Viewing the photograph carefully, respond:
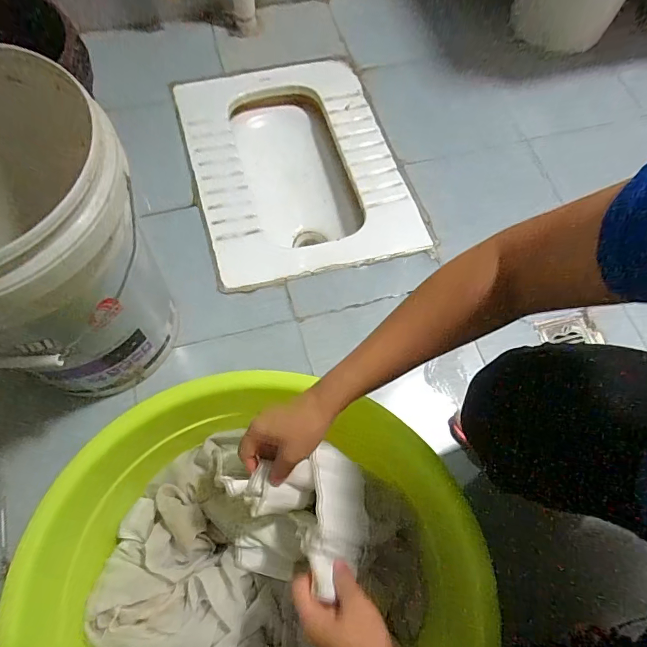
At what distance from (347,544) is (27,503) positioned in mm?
529

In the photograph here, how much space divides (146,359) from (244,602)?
39.3 cm

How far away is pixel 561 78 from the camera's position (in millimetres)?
1145

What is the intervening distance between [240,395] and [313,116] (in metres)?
0.81

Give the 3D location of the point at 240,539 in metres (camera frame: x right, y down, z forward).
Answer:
(-0.101, 0.264, 0.470)

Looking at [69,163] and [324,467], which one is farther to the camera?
[69,163]

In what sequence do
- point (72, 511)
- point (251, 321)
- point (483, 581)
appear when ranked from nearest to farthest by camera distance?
point (483, 581) < point (72, 511) < point (251, 321)

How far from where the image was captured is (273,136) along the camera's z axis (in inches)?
40.86

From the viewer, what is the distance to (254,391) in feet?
1.62

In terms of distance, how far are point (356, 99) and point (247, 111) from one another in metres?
0.26

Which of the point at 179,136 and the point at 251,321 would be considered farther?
the point at 179,136

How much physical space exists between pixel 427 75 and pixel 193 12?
0.57 m

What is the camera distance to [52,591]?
1.389 ft

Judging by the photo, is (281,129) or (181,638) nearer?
(181,638)

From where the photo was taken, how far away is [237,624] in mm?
436

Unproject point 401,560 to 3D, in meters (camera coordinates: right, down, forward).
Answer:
(0.088, 0.268, 0.440)

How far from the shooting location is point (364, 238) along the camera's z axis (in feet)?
2.87

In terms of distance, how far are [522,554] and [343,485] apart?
19.1 centimetres

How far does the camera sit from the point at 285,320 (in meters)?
0.78

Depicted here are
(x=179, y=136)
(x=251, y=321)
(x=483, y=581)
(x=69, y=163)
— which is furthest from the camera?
(x=179, y=136)

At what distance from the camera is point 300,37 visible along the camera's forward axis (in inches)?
47.72

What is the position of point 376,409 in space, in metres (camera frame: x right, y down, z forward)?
(0.063, 0.108, 0.502)

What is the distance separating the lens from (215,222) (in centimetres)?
86.7
